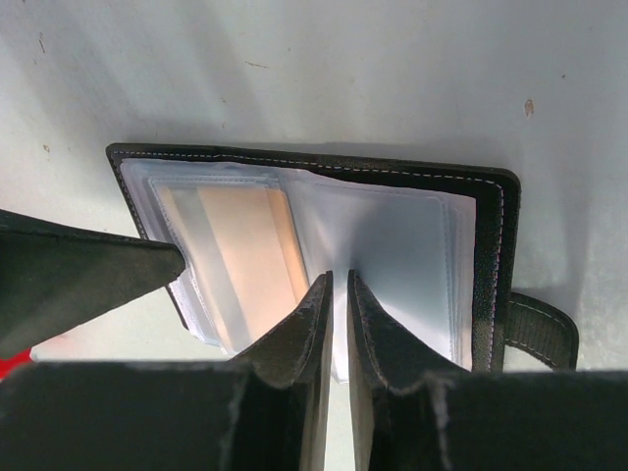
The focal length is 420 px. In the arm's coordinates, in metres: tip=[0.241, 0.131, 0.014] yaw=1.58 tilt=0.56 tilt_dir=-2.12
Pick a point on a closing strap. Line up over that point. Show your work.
Closing strap: at (541, 331)
Where the gripper would land: (348, 272)
Offset right in the picture ≈ 0.066 m
Offset up in the picture ≈ 0.005 m, ignoring height (the point only appears below the landing spot because of the viewpoint)
Picture right, in the arm's axes = (cos(yaw), sin(yaw)) = (cos(1.58), sin(1.58)) = (-0.009, 1.000)
Picture up, in the arm's axes = (-sin(yaw), cos(yaw)) = (-1.000, -0.009)
Move = offset right * picture right + offset up * picture up = 0.066 * (-0.009, 1.000) + 0.005 * (-1.000, -0.009) = (-0.006, 0.066) m
Goal = tip + move = (0.241, 0.131) + (-0.006, 0.066) = (0.235, 0.197) m
Distance to move = sqrt((-0.006)^2 + 0.066^2) = 0.066 m
Lined up before the move (within 0.02 m)? 0.066 >= 0.02, so no
